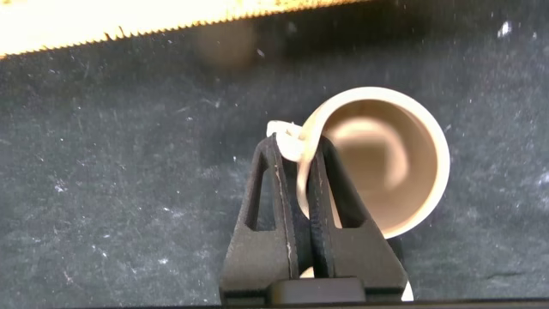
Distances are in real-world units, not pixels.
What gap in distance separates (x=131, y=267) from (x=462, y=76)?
19.5 cm

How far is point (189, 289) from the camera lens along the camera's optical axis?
0.507 feet

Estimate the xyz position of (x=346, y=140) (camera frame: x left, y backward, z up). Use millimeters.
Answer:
(-35, -126, 6)

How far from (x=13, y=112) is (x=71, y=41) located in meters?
0.044

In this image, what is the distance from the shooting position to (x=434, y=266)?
161 millimetres

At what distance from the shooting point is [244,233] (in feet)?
0.261

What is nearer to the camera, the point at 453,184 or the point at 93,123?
the point at 93,123

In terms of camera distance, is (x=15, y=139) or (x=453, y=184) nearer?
(x=15, y=139)

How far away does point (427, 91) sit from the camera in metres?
0.133

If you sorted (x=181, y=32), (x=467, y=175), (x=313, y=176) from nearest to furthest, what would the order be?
(x=313, y=176) < (x=181, y=32) < (x=467, y=175)

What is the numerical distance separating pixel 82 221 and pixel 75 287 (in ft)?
0.135

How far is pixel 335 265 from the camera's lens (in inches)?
2.75

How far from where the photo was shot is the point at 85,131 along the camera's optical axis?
12.8 cm

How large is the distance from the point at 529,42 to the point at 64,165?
0.749 ft

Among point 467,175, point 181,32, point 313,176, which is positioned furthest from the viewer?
point 467,175

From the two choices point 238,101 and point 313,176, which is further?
point 238,101

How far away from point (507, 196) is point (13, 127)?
25.3cm

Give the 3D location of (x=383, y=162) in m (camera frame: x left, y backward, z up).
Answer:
(-0.052, -0.127, -0.004)

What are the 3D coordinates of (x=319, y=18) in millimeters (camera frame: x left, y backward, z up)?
(-22, -122, 59)

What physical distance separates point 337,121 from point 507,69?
8.9 centimetres

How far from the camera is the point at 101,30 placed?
11.1cm

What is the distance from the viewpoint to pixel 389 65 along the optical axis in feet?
0.421

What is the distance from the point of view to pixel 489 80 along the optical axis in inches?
5.25
